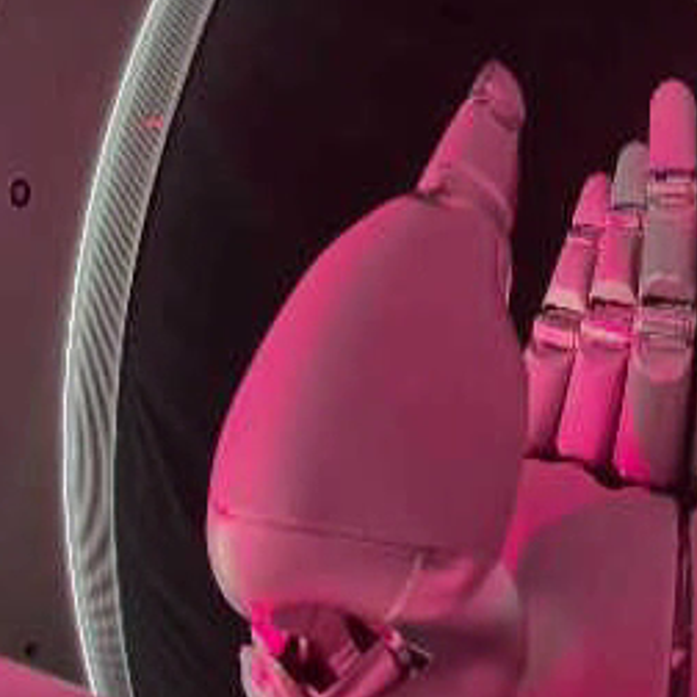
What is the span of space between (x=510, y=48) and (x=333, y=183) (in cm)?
41.6

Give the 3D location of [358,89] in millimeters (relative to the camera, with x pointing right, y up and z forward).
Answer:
(0, 440, 749)

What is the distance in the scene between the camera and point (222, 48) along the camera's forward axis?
1181 mm

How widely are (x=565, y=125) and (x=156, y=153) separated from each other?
1.451 m

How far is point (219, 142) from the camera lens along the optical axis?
42.78 inches

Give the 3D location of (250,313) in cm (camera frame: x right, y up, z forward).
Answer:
(-23.2, 5.8, 91.0)

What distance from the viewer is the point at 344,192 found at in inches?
29.41

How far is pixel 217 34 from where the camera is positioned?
1.235 metres

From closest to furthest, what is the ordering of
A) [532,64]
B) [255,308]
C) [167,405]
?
[532,64]
[255,308]
[167,405]

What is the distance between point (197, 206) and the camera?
112.4cm

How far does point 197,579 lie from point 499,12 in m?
1.332

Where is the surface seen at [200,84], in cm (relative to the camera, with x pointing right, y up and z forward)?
(-59.3, 71.5, 124.4)

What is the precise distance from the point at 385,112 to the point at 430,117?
0.354 feet

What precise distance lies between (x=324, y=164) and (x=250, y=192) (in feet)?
0.854

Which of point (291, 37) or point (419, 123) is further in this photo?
point (291, 37)

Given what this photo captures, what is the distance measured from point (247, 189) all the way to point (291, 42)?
1.139 ft

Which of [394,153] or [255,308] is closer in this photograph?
[394,153]

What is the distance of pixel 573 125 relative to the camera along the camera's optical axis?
1.613ft

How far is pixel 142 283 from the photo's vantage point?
1.350 m

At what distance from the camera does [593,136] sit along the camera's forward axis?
47.7 cm

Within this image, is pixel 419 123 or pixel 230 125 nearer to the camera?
pixel 419 123

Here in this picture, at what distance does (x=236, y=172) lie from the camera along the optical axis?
100.5cm

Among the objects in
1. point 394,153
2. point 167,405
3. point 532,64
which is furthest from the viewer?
point 167,405
